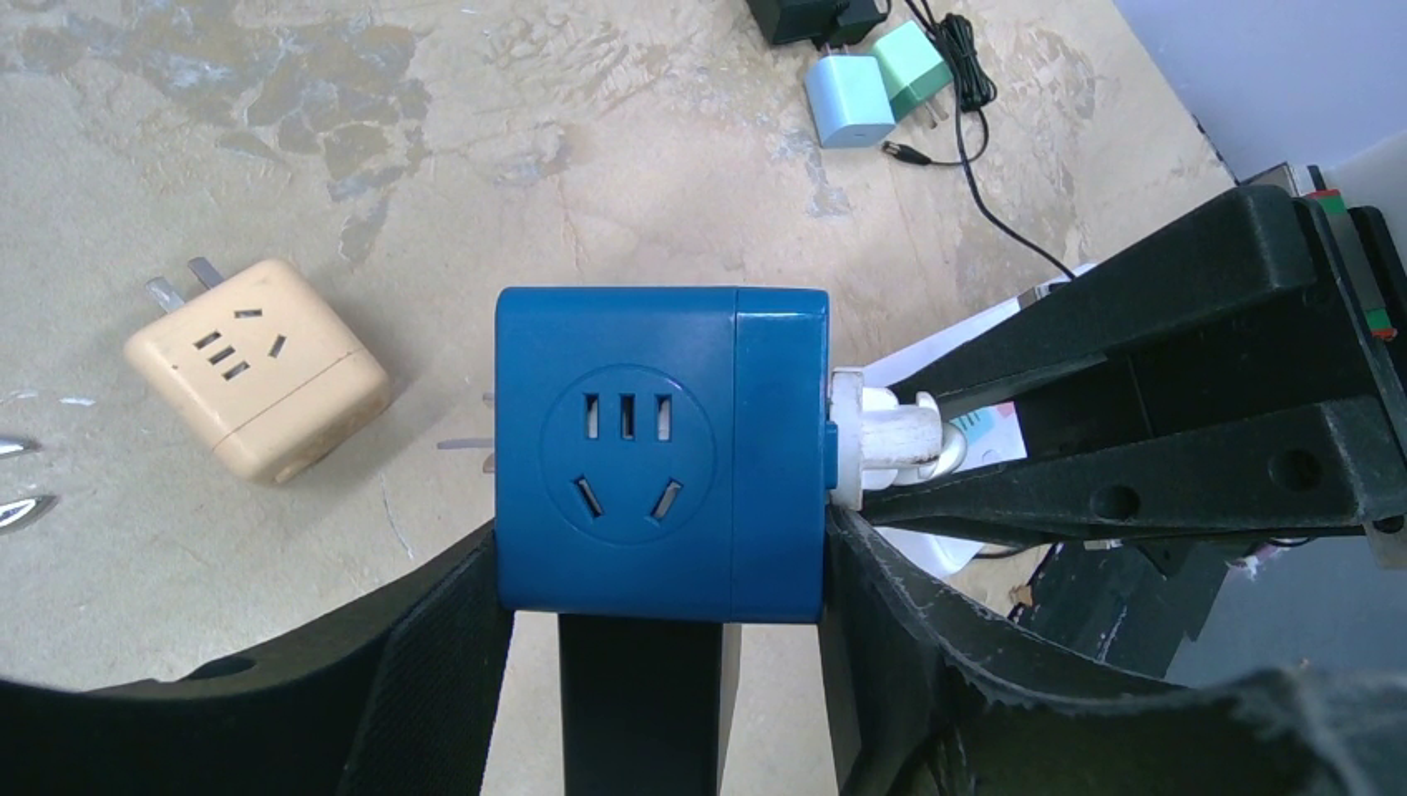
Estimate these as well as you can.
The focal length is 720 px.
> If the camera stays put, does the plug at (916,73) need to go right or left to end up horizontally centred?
left
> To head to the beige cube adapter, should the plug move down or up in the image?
down
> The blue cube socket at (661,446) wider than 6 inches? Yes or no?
No
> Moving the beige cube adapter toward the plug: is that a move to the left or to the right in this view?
right
